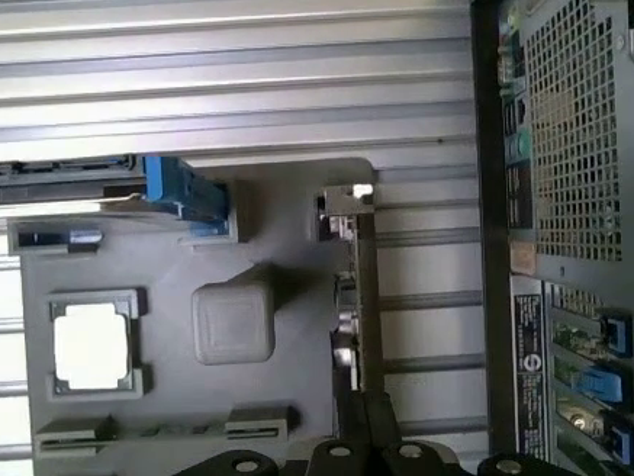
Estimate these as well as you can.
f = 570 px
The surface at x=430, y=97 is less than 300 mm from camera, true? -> No.
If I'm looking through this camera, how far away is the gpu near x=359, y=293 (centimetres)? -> Approximately 27.1 cm.
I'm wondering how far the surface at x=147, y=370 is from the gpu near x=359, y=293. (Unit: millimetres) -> Approximately 154 mm.
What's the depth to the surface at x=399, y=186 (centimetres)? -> Approximately 35.5 cm.
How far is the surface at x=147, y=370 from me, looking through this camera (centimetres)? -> Approximately 34.7 cm.
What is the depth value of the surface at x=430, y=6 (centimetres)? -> Approximately 35.3 cm.
